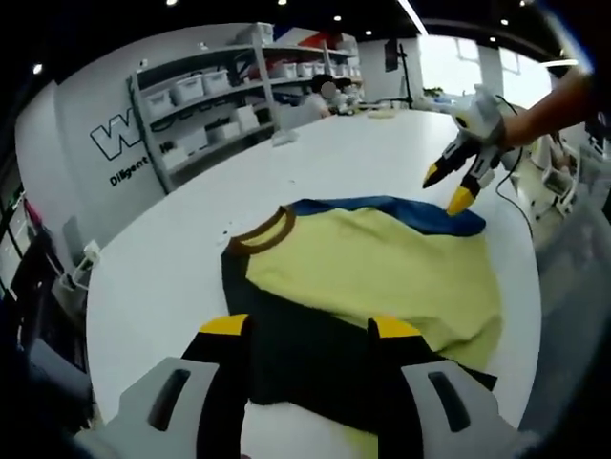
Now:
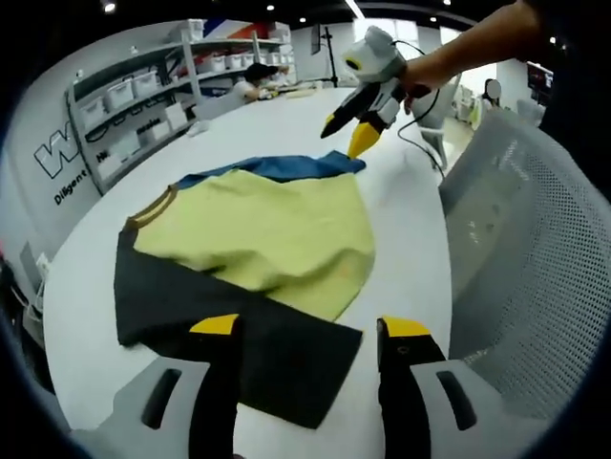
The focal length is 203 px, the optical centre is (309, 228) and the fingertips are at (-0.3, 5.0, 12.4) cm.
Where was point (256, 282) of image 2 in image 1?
[431, 344]
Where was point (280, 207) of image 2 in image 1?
[428, 263]
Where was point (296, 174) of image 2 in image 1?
[434, 227]
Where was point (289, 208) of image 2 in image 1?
[437, 267]
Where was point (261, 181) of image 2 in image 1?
[404, 229]
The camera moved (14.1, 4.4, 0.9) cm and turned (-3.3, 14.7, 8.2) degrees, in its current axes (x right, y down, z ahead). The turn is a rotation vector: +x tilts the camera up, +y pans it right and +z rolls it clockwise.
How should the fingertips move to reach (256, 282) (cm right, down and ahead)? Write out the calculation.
Same point in image 1: (431, 344)
Lens distortion: too large to triangulate
Depth ≈ 17.7 cm
Right of the camera ≈ -4.9 cm
Down from the camera ≈ 4.9 cm
Offset = (right, down, depth) - fingertips = (-4.9, 4.9, 17.7) - (-0.3, 5.0, 12.4) = (-4.6, -0.1, 5.3) cm
Would closing now pinch that exact spot? no
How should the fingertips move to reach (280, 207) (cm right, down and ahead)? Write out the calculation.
Same point in image 1: (428, 263)
Lens distortion: too large to triangulate
Depth ≈ 26.7 cm
Right of the camera ≈ -3.9 cm
Down from the camera ≈ -2.9 cm
Offset = (right, down, depth) - fingertips = (-3.9, -2.9, 26.7) - (-0.3, 5.0, 12.4) = (-3.6, -7.9, 14.3) cm
Would closing now pinch that exact spot? no
